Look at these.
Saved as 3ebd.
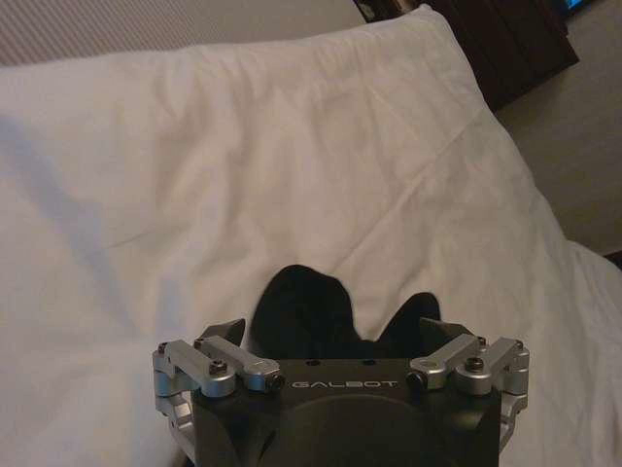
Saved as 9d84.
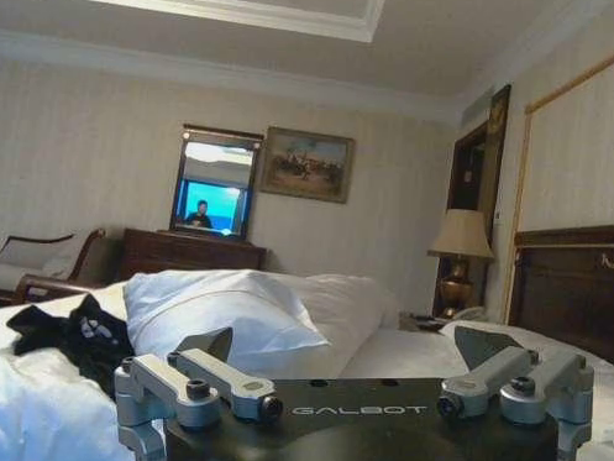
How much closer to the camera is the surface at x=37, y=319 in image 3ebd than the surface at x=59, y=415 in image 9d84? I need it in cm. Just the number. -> 58.1
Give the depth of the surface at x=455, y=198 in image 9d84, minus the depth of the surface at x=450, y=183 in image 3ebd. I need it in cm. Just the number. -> 352.7
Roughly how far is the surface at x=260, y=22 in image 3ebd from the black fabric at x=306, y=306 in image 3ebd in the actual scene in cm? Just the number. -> 75.9
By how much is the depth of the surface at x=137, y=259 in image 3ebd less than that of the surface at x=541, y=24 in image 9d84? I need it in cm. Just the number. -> 255.0
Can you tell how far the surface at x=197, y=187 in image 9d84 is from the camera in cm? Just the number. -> 436.7
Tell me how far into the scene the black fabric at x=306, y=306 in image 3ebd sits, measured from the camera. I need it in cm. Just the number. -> 34.7
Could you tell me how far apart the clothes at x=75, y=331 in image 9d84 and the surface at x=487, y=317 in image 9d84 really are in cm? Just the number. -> 259.9
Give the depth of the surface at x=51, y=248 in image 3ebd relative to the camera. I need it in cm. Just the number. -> 24.8
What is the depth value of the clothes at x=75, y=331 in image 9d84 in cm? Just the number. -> 108.9
